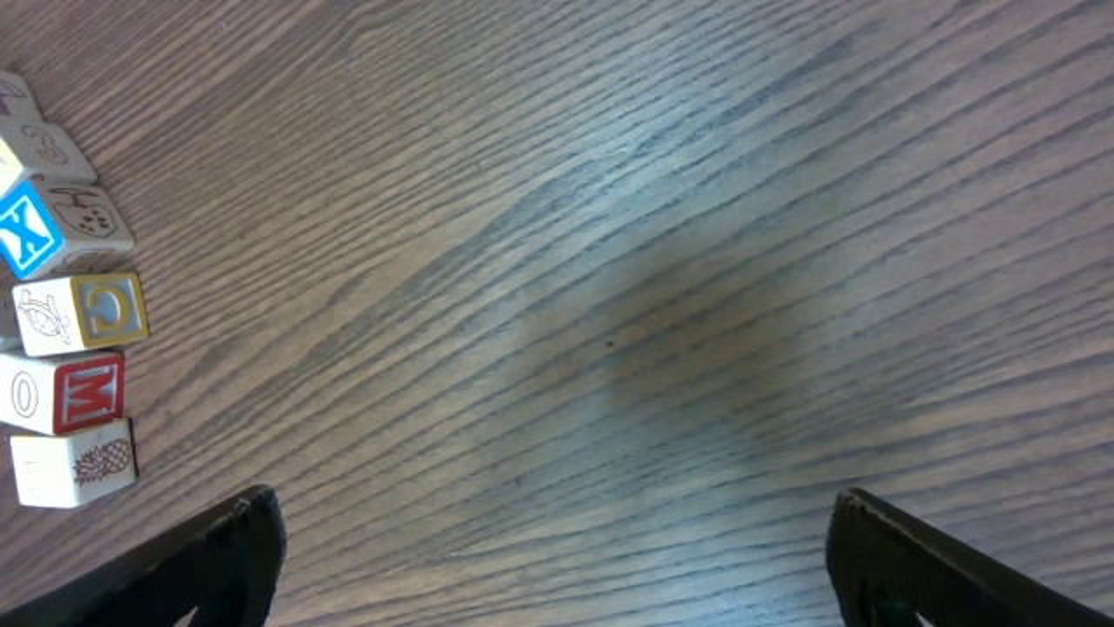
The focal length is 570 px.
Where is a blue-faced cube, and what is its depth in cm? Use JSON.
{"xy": [63, 229], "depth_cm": 22.0}
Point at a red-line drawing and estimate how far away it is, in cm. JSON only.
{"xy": [107, 458], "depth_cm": 24.7}
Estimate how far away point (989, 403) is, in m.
0.182
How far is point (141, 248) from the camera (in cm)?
24.7
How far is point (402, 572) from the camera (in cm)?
23.7
